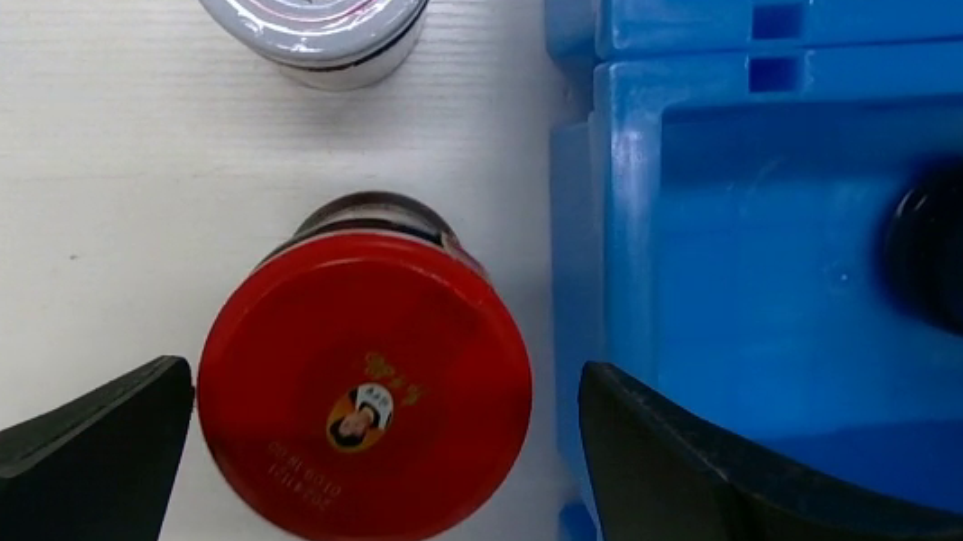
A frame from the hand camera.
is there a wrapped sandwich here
No
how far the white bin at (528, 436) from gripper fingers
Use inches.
I can't see the white bin here.
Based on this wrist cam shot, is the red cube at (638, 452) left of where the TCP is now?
I'd need a view that shows the red cube, and this one doesn't.
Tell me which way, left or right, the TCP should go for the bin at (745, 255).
Right
